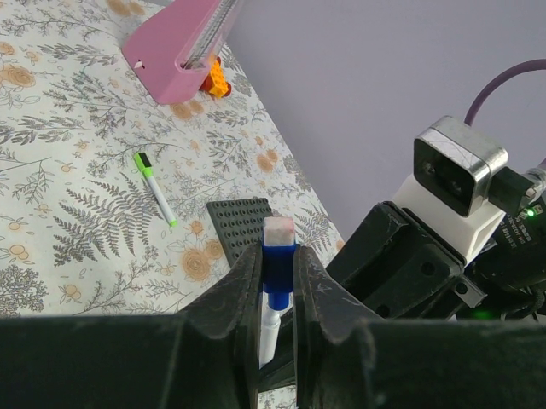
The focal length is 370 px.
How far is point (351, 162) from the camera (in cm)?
78.6
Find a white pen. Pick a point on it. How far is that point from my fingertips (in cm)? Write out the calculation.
Where the fingertips would meet: at (282, 254), depth ≈ 14.9 cm
White pen: at (141, 158), depth ≈ 47.7 cm
Forward = object depth − fingertip depth = 47.7 − 14.9 = 32.8 cm
Right of the fingertips ≈ -18.9 cm
Down from the fingertips ≈ -8.5 cm
Total distance = √(forward² + right² + down²) = √(32.8² + (-18.9)² + (-8.5)²) = 38.8 cm
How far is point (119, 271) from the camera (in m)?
0.398
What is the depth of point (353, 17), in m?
0.710
